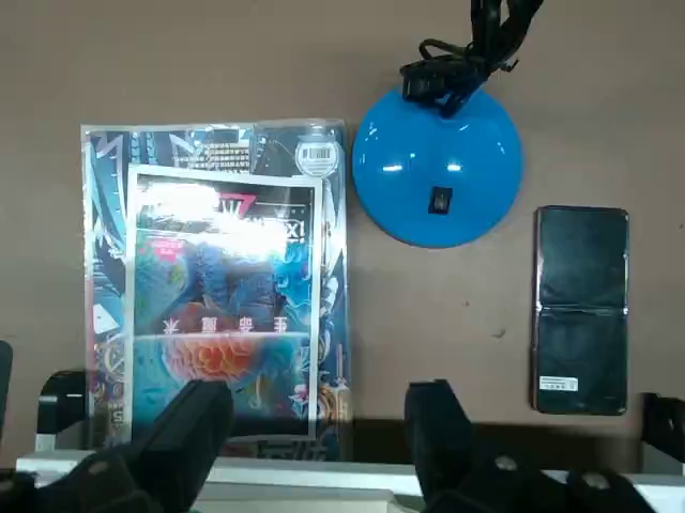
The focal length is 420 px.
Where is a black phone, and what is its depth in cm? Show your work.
Location: (579, 376)
Edge pixels: (578, 413), (581, 207)
Size in pixels = √((581 - 578)² + (413 - 207)²) = 206 px
Real size ≈ 16.7 cm
Depth = focal length · real size / size in pixels = 420 · 16.7 / 206 = 34.0 cm
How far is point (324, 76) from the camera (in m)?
0.345
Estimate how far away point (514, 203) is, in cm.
34.3
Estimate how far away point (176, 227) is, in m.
0.304
